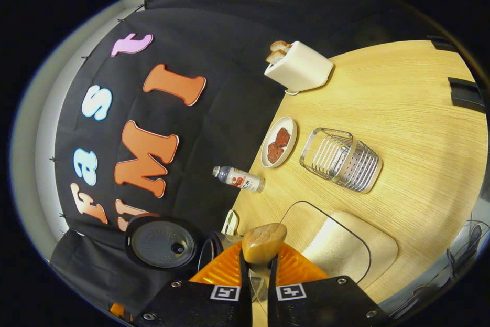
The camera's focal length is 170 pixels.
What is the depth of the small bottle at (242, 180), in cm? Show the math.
Actual size ≈ 19.2 cm
Edge pixels: (213, 170), (263, 187)
Size in pixels = √((263 - 213)² + (187 - 170)²) = 53 px
Depth = focal length · actual size / size in pixels = 170 · 19.2 / 53 = 61.6 cm
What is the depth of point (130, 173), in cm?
69.8
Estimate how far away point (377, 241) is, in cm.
16.7
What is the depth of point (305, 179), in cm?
41.2
